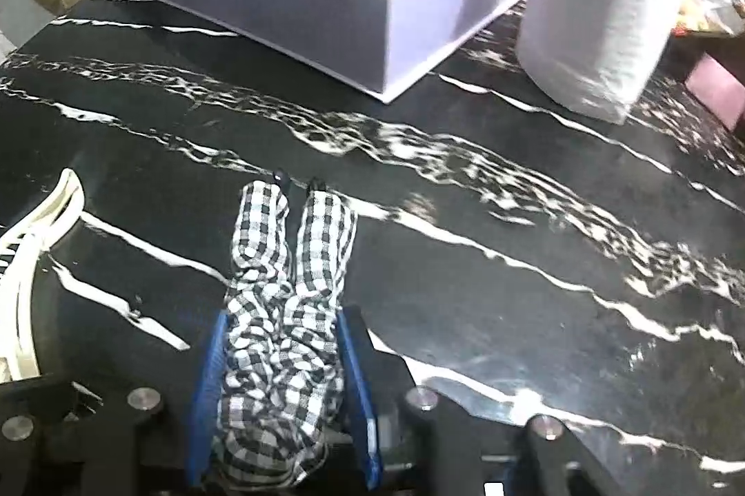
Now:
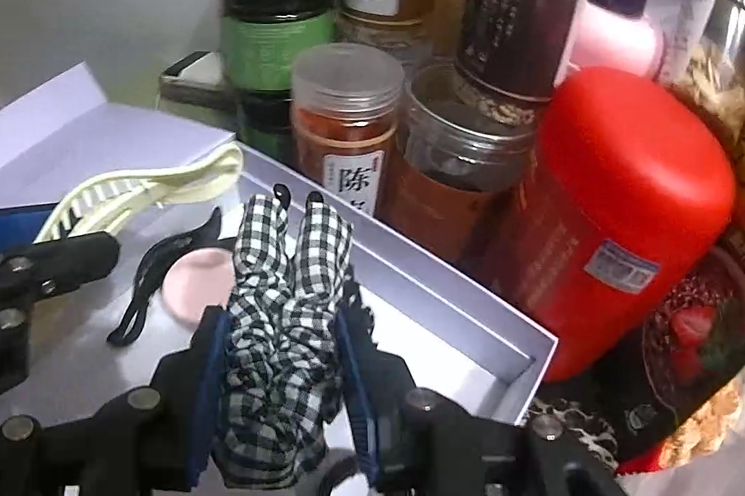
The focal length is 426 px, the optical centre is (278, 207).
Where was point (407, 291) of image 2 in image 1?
out of view
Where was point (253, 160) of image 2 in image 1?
out of view
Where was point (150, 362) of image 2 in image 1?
out of view
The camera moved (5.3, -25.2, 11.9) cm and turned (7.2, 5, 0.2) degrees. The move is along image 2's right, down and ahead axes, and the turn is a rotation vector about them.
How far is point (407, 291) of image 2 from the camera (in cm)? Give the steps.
Same point in image 1: out of view, so can't triangulate
Depth: about 22.4 cm
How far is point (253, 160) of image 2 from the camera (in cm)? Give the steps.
Same point in image 1: out of view, so can't triangulate
Depth: about 26.3 cm
